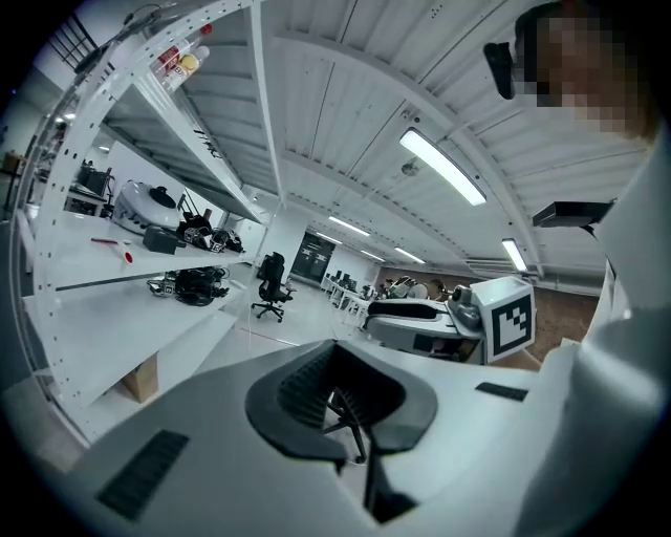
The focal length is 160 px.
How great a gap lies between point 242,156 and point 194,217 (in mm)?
782

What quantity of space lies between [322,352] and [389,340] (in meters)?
0.093

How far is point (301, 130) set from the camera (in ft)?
6.582

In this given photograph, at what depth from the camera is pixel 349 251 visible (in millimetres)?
4873

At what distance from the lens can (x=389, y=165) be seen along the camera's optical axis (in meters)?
2.218

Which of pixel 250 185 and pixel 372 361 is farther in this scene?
pixel 250 185

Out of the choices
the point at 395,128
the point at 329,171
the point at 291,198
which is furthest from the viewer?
the point at 291,198

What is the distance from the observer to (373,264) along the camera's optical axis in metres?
5.031

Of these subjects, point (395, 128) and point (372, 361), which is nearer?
point (372, 361)

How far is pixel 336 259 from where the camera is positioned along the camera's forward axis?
4.794 meters

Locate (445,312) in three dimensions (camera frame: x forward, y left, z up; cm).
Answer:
(16.0, -12.9, -5.3)

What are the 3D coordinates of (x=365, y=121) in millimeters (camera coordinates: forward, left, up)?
(1538, -376, 1810)

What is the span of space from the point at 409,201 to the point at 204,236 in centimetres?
342.4

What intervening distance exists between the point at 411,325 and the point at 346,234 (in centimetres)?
484.9

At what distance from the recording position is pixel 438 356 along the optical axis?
0.133 m

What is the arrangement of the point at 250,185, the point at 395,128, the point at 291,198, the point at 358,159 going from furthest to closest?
1. the point at 291,198
2. the point at 358,159
3. the point at 250,185
4. the point at 395,128

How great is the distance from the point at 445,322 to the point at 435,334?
0.89 inches

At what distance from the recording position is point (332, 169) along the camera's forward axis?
9.382 ft

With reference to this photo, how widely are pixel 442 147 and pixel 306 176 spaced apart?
9.305 ft

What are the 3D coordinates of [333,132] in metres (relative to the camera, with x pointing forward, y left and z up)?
(1.895, 0.016, 1.947)

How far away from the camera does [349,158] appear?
2407 millimetres

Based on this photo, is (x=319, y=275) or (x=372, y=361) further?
(x=319, y=275)

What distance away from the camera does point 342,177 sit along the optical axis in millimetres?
2964
